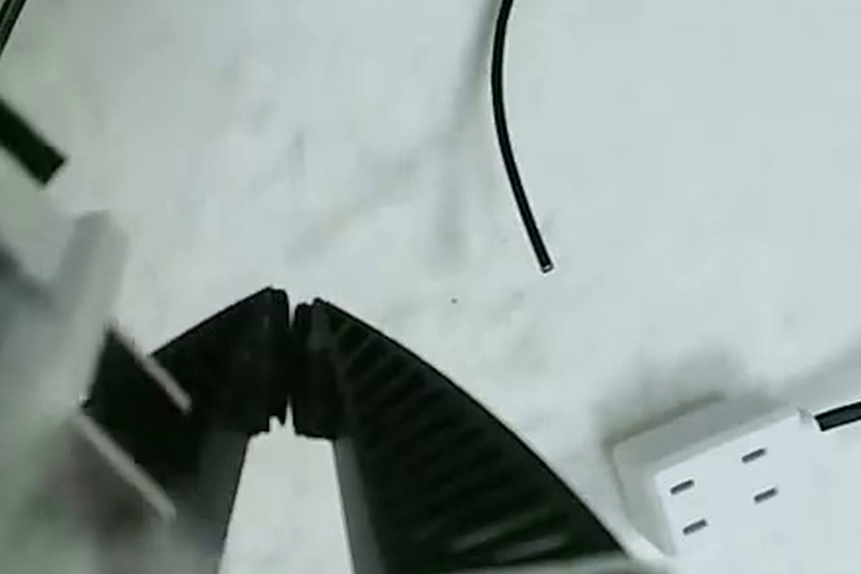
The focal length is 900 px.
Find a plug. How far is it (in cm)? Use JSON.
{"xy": [709, 476], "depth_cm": 25.8}
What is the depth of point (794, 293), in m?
0.269
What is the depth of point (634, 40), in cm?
27.6
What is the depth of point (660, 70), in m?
0.275
